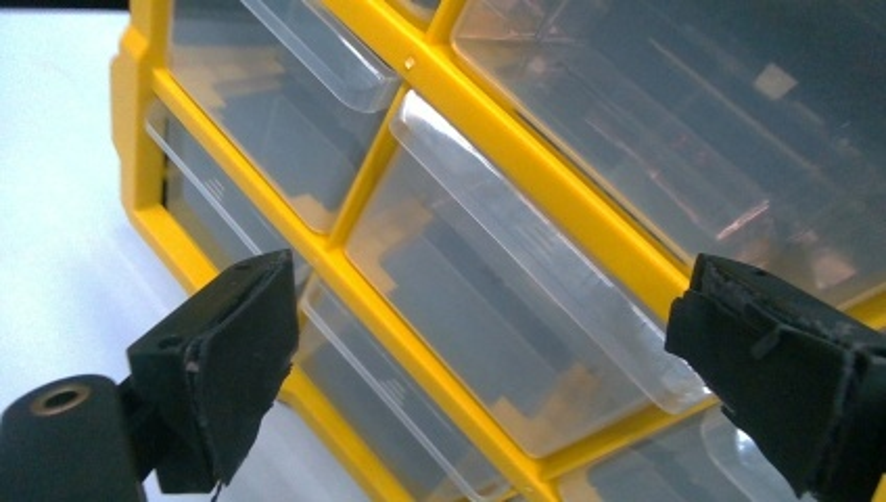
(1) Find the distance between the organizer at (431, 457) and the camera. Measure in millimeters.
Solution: 202 mm
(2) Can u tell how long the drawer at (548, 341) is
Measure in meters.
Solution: 0.110 m
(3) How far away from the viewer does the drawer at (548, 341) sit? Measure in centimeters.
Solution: 14.5 cm
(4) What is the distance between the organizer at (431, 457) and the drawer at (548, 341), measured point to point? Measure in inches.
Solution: 3.7 in
